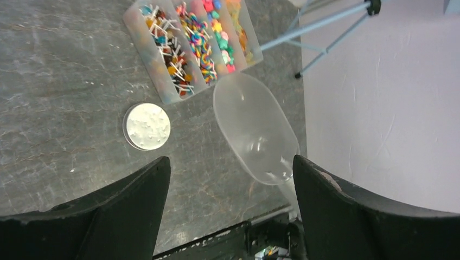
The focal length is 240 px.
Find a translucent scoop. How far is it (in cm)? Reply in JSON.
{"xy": [254, 125], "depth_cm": 19.9}
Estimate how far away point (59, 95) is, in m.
0.32
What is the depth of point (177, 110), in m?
0.46
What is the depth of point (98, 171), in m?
0.35
